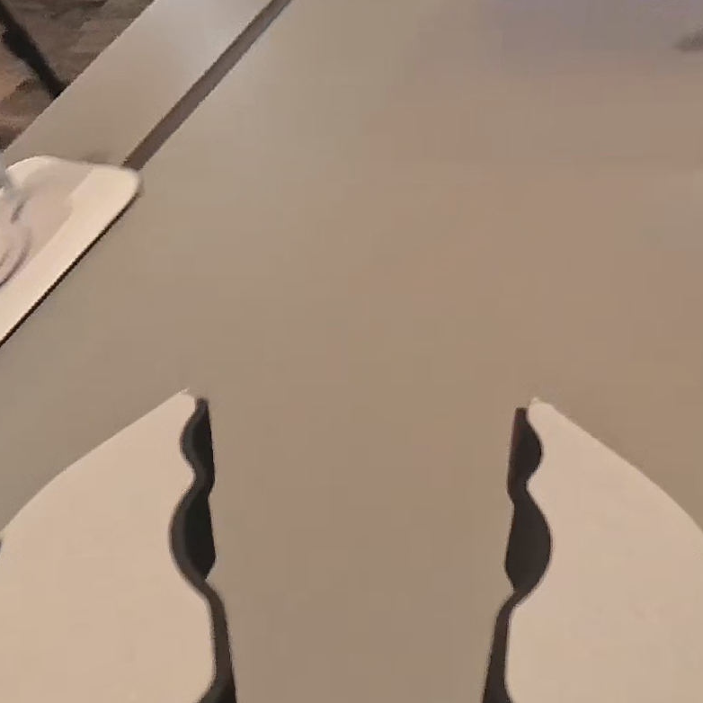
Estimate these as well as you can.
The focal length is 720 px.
> Compute the depth of the point at (467, 197) in camera coordinates. Spell it out.
forty-one centimetres
> Checking: how far is the point at (307, 209) from my camera right now? Spell it out.
forty-five centimetres
> Which is farther away in this picture, the point at (605, 536) or the point at (137, 62)?
the point at (137, 62)
> Find the depth of the point at (580, 27). Spell it out.
forty-seven centimetres
> Depth to the point at (588, 314), please. Spell it out.
thirty-three centimetres
> distance camera the point at (640, 559)
Spell it out.
nine centimetres
> What's the 3D distance the point at (605, 536) to the point at (307, 209)? Spell it out.
thirty-eight centimetres
